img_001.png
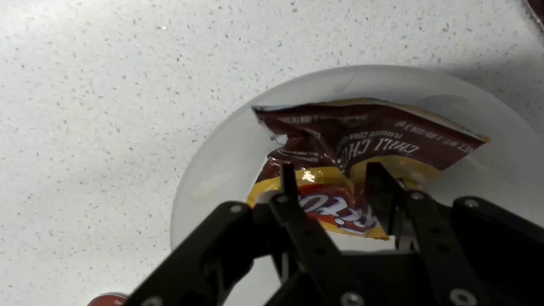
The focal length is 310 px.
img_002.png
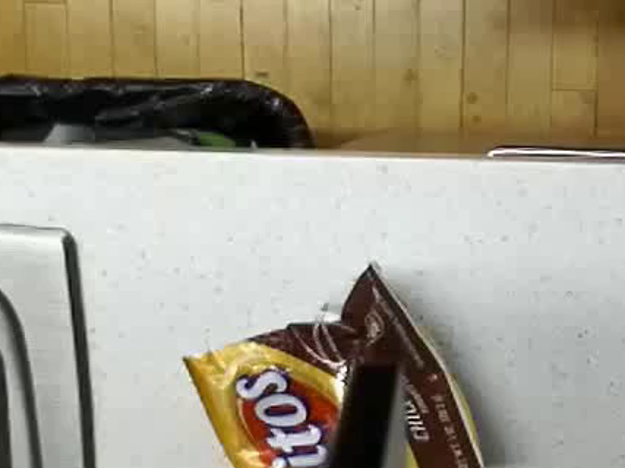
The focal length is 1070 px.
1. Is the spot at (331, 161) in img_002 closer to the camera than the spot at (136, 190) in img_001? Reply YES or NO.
NO
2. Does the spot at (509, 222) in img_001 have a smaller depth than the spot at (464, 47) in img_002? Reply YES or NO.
YES
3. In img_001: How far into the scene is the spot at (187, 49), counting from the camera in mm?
217
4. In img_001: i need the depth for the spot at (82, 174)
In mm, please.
254
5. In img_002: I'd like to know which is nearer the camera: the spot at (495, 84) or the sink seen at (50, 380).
sink seen at (50, 380)
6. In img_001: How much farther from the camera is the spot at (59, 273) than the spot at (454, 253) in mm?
207
